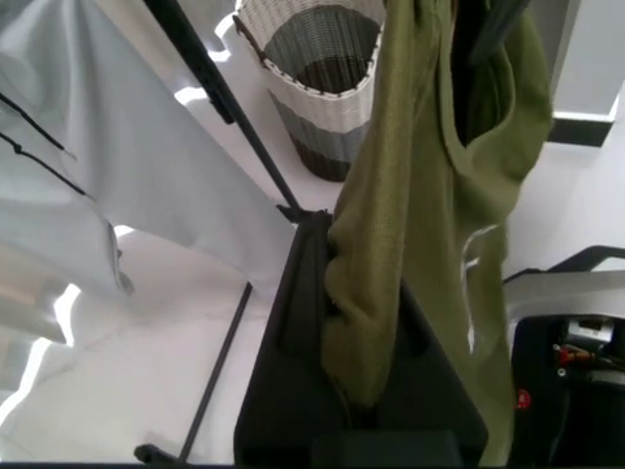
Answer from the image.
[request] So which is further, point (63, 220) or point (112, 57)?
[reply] point (63, 220)
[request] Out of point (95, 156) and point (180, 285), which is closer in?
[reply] point (95, 156)
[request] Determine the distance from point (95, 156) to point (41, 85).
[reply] 0.109 meters
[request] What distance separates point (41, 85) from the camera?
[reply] 0.396 meters
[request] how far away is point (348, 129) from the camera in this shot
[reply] 0.939 meters
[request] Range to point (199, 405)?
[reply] 1.071 meters
